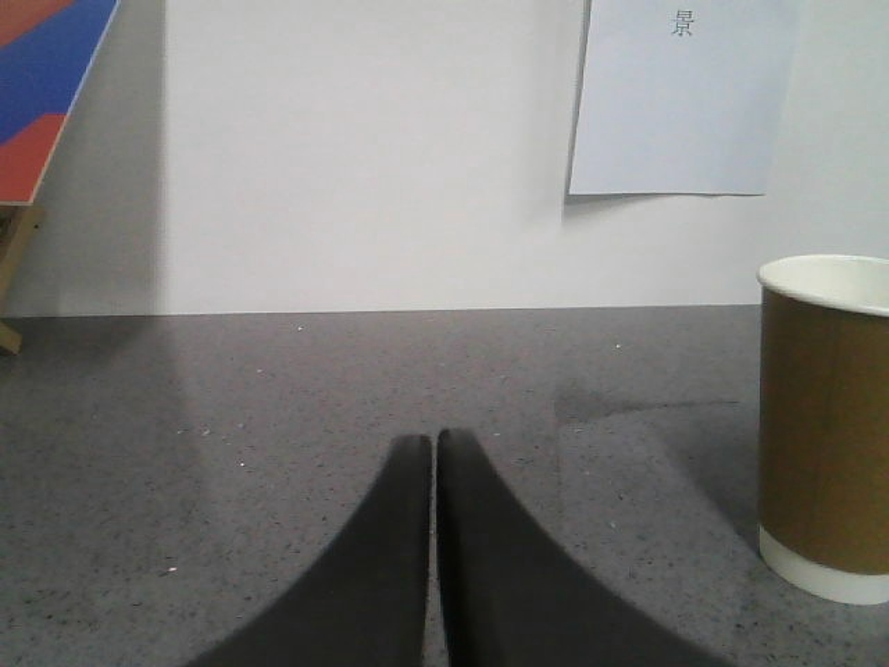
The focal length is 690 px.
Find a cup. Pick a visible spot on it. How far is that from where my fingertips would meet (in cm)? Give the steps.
Where the fingertips would meet: at (432, 476), depth ≈ 12.0 cm
Cup: at (825, 302), depth ≈ 25.6 cm
Forward = object depth − fingertip depth = 25.6 − 12.0 = 13.6 cm
Right of the fingertips ≈ 14.5 cm
Down from the fingertips ≈ -3.1 cm
Straight-line distance = √(forward² + right² + down²) = √(13.6² + 14.5² + (-3.1)²) = 20.1 cm
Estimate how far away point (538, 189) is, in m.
0.67
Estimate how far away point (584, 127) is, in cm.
64.1
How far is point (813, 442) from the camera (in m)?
0.28
